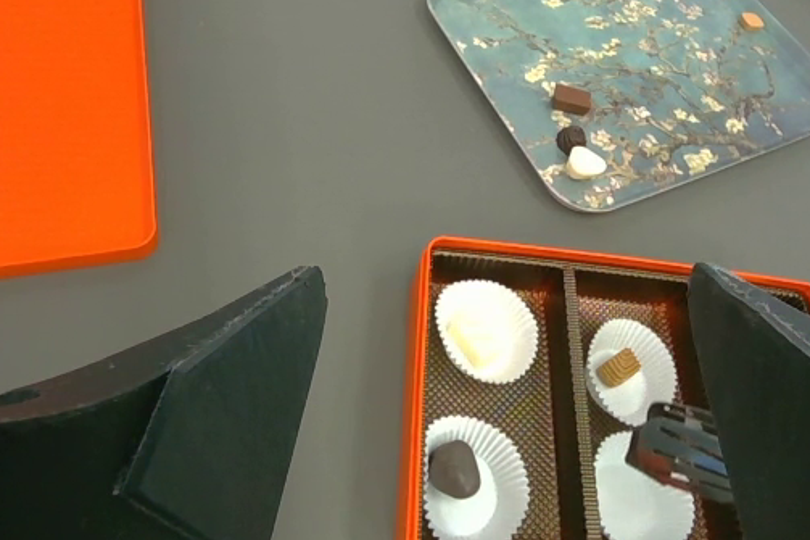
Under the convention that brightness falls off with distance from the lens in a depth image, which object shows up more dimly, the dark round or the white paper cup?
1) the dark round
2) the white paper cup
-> 1
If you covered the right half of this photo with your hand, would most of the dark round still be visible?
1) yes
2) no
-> 2
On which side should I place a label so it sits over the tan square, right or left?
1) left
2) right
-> 2
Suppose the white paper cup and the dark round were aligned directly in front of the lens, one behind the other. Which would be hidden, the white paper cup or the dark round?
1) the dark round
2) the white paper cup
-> 1
